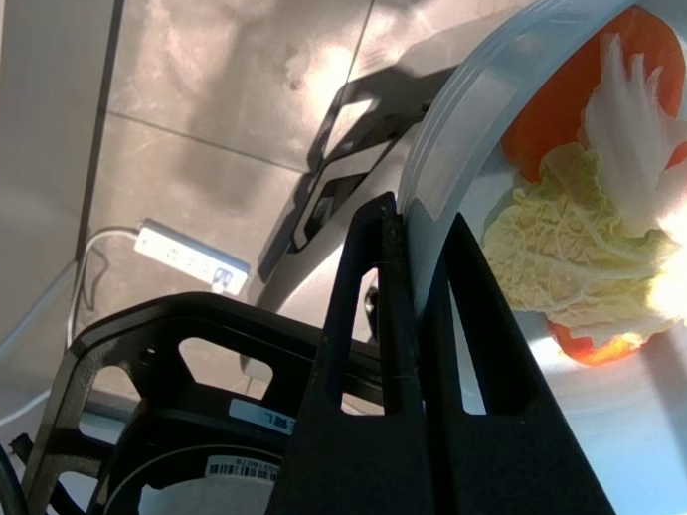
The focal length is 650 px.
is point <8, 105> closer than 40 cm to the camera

no

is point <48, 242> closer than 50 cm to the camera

no

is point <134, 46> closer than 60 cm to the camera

no

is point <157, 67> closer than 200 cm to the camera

yes

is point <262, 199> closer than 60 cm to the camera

no

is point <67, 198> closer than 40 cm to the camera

no

